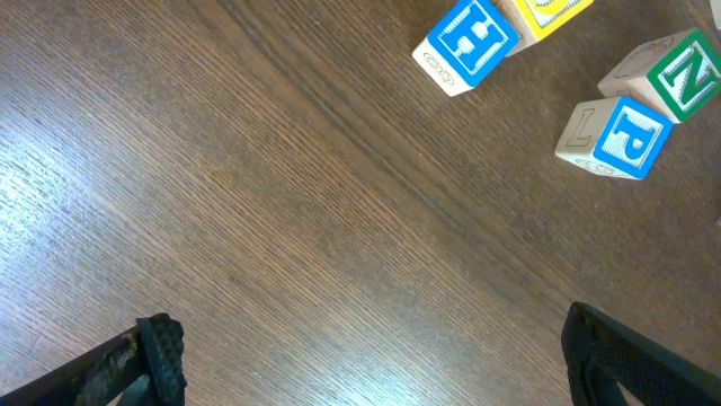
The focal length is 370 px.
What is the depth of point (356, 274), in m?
0.20
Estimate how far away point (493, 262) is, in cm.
20.5
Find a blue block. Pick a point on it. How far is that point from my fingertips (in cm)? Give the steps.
Where the fingertips would meet: at (357, 333), depth ≈ 9.5 cm
Blue block: at (637, 131), depth ≈ 16.6 cm
Ahead = object depth − fingertip depth = 16.6 − 9.5 = 7.1 cm
Right of the fingertips ≈ 12.7 cm
Down from the fingertips ≈ -6.7 cm
Distance = √(ahead² + right² + down²) = √(7.1² + 12.7² + (-6.7)²) = 16.0 cm
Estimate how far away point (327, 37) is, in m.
0.18
